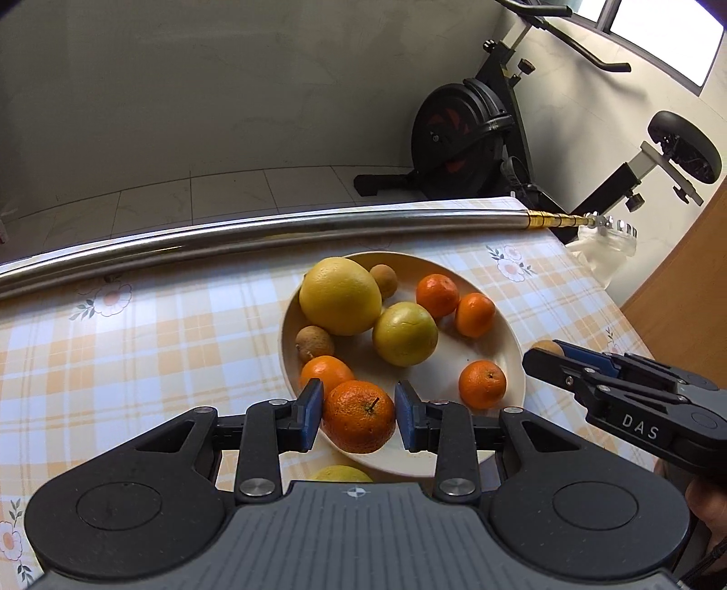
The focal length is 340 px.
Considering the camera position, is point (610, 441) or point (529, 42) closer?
point (610, 441)

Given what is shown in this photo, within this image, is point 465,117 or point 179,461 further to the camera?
point 465,117

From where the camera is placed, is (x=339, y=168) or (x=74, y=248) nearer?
(x=74, y=248)

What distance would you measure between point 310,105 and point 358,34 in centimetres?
33.6

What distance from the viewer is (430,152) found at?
1178mm

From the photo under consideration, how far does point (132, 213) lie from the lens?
3.203 ft

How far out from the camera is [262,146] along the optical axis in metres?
1.18

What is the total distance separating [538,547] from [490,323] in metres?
0.25

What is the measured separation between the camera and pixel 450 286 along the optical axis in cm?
28.1

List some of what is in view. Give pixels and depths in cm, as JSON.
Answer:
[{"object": "orange mandarin", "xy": [359, 415], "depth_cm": 12.6}, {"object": "yellow-green citrus", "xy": [405, 333], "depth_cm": 22.8}, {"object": "cream bowl", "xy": [508, 338], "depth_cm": 27.5}, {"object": "large yellow grapefruit", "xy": [340, 296], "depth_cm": 23.2}, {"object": "long steel pole", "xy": [272, 233], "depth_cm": 30.3}, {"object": "exercise bike", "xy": [467, 132], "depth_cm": 100.6}]

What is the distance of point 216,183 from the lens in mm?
1156

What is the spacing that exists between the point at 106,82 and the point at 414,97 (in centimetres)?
119.7

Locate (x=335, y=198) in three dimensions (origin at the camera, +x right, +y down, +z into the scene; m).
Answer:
(-0.082, -0.411, 1.238)

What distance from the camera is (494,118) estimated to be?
2.935 feet

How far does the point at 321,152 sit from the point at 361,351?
4.100 ft

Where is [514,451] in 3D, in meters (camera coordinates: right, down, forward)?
(0.040, 0.037, 0.074)

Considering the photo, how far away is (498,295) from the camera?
34.5 centimetres

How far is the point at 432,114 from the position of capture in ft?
3.70
